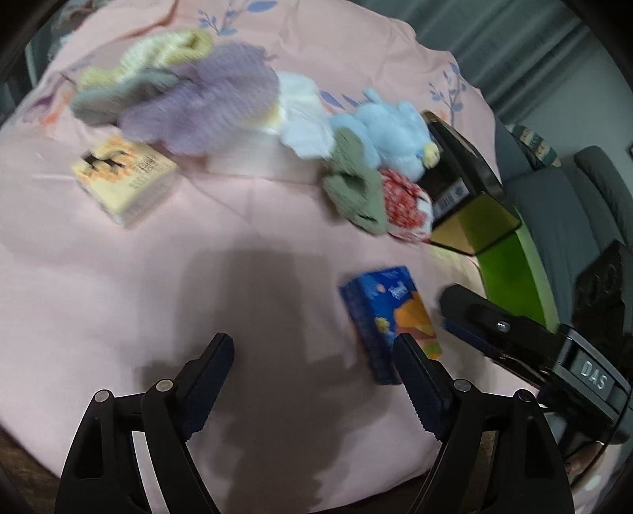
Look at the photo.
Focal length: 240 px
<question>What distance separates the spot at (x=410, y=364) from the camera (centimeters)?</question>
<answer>9.0</answer>
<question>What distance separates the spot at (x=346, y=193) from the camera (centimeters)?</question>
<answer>17.8</answer>
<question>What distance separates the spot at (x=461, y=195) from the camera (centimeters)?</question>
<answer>19.1</answer>
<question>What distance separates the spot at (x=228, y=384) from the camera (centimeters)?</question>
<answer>11.0</answer>
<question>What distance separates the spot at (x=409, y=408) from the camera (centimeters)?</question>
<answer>14.5</answer>
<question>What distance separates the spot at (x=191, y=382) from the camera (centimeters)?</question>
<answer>7.2</answer>
